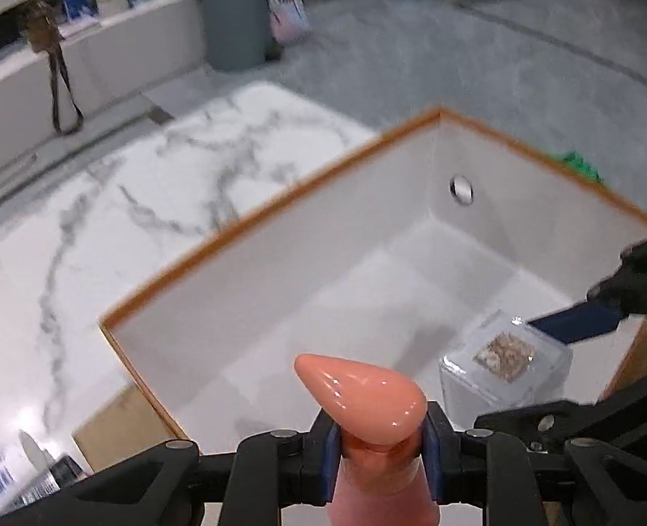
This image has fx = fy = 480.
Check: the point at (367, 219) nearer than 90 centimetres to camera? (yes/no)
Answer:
yes
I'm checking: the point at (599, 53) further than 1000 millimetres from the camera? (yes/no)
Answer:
yes
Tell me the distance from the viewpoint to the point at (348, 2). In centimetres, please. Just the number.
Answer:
227.2
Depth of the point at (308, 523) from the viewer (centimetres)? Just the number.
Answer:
26.4
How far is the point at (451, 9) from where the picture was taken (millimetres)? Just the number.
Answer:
2189
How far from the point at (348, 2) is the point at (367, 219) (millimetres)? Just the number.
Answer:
2325
